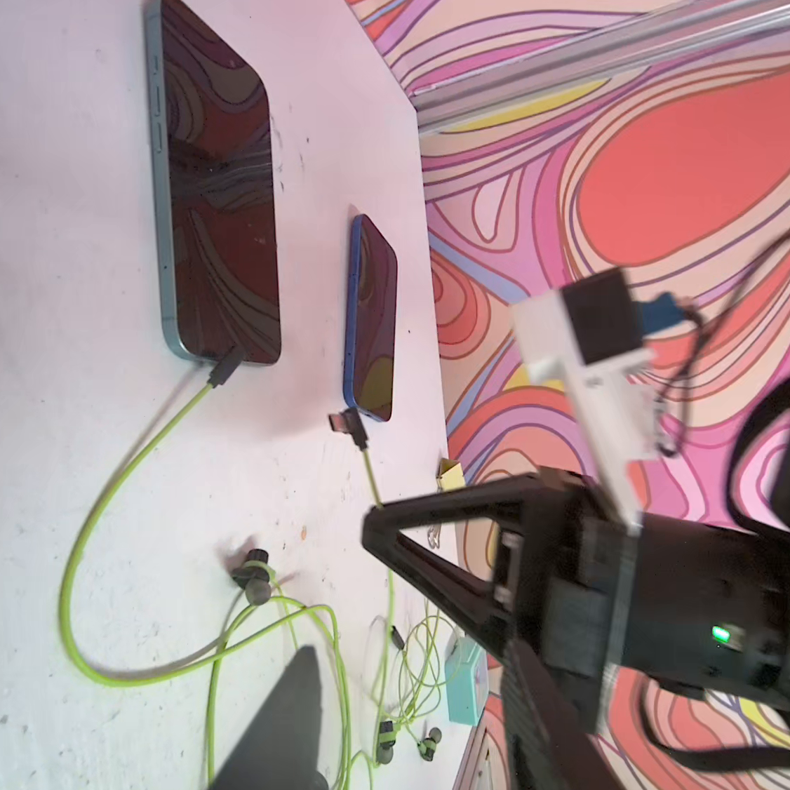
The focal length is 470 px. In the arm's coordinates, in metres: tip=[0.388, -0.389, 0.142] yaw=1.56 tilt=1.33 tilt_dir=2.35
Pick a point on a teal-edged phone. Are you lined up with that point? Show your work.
Teal-edged phone: at (217, 182)
Going straight down, the gripper lands at: (2, 639)
Error right in the picture ≈ 0.043 m
Error up in the picture ≈ 0.178 m
Picture right, in the arm's axes = (cos(yaw), sin(yaw)) = (cos(1.56), sin(1.56)) = (0.011, 1.000)
Picture up, in the arm's axes = (-sin(yaw), cos(yaw)) = (-1.000, 0.011)
Move = error right × picture right + error up × picture up = 0.043 × (0.011, 1.000) + 0.178 × (-1.000, 0.011) = (-0.178, 0.045) m
Target = tip + move = (0.388, -0.389) + (-0.178, 0.045) = (0.210, -0.344) m
Distance to move = √((-0.178)² + 0.045²) = 0.184 m
Lined up (within 0.02 m)? 0.184 ≥ 0.02, so no
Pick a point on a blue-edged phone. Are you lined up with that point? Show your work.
Blue-edged phone: at (375, 320)
Going straight down, the gripper lands at: (2, 639)
Error right in the picture ≈ 0.216 m
Error up in the picture ≈ 0.191 m
Picture right, in the arm's axes = (cos(yaw), sin(yaw)) = (cos(1.56), sin(1.56)) = (0.011, 1.000)
Picture up, in the arm's axes = (-sin(yaw), cos(yaw)) = (-1.000, 0.011)
Move = error right × picture right + error up × picture up = 0.216 × (0.011, 1.000) + 0.191 × (-1.000, 0.011) = (-0.189, 0.218) m
Target = tip + move = (0.388, -0.389) + (-0.189, 0.218) = (0.199, -0.171) m
Distance to move = √((-0.189)² + 0.218²) = 0.289 m
Lined up (within 0.02 m)? 0.289 ≥ 0.02, so no
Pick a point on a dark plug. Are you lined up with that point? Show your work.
Dark plug: at (227, 365)
Going straight down, the gripper lands at: (2, 639)
Error right in the picture ≈ 0.059 m
Error up in the picture ≈ 0.098 m
Picture right, in the arm's axes = (cos(yaw), sin(yaw)) = (cos(1.56), sin(1.56)) = (0.011, 1.000)
Picture up, in the arm's axes = (-sin(yaw), cos(yaw)) = (-1.000, 0.011)
Move = error right × picture right + error up × picture up = 0.059 × (0.011, 1.000) + 0.098 × (-1.000, 0.011) = (-0.097, 0.060) m
Target = tip + move = (0.388, -0.389) + (-0.097, 0.060) = (0.291, -0.329) m
Distance to move = √((-0.097)² + 0.060²) = 0.114 m
Lined up (within 0.02 m)? 0.114 ≥ 0.02, so no
